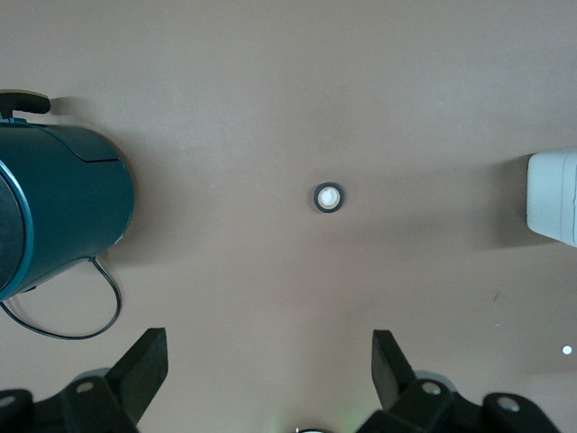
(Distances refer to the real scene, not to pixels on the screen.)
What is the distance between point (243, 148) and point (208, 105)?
93 mm

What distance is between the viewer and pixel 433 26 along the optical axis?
57.0cm

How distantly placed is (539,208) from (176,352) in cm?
71.1

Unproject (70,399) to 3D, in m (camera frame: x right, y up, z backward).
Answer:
(-0.063, -0.051, -0.099)

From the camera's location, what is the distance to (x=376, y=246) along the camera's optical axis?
2.109 ft

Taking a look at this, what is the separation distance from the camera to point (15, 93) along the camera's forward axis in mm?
502

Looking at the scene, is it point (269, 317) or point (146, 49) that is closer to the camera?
point (146, 49)

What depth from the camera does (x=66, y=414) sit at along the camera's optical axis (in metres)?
0.094

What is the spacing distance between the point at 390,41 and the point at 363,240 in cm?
34.2

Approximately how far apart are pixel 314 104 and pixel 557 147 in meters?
0.434

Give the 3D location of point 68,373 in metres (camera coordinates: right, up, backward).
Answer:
(-0.449, -0.307, -0.696)

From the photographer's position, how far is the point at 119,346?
0.684 m

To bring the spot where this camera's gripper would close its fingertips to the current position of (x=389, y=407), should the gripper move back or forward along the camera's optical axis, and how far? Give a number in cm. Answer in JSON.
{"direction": "back", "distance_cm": 7.6}

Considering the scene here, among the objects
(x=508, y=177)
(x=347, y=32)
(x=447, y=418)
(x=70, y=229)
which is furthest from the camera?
(x=508, y=177)

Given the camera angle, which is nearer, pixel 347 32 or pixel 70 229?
pixel 70 229

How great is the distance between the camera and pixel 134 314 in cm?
67.1

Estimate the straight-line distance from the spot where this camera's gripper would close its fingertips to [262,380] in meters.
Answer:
0.594

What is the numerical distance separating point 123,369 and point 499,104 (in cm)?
67.8

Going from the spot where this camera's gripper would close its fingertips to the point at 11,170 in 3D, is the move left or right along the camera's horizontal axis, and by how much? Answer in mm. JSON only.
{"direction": "left", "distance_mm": 282}

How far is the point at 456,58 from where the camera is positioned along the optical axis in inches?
22.81

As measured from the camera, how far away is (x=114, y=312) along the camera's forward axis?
2.193ft

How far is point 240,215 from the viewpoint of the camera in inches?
24.88

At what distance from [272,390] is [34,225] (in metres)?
0.527

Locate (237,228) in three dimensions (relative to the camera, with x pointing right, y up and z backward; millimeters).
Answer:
(-98, -15, -637)

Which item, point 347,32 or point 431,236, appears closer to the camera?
point 347,32

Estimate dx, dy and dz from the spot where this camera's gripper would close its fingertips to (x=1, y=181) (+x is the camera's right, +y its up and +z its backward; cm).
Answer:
(-28.9, 10.2, -19.3)

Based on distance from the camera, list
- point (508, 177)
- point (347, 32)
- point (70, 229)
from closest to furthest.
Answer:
point (70, 229) → point (347, 32) → point (508, 177)
